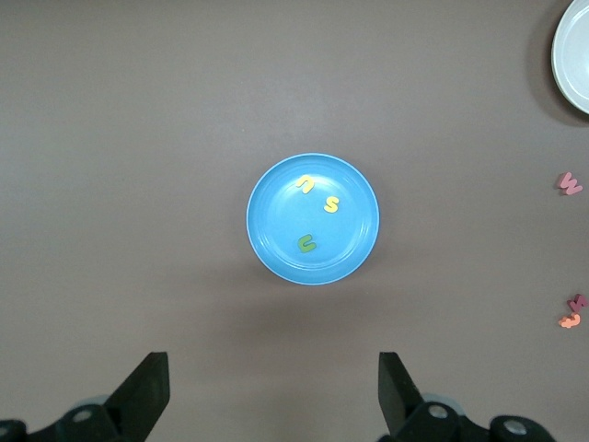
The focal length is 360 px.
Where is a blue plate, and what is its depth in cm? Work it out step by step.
Pixel: (311, 218)
Edge pixels: (247, 218), (378, 218)
Size in pixels = 378 − 247 = 131 px
Real size ≈ 19.6 cm
Depth = focal length × real size ÷ size in pixels = 360 × 19.6 ÷ 131 = 53.9 cm
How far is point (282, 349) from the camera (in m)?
0.580
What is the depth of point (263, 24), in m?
0.521
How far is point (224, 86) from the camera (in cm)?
53.1
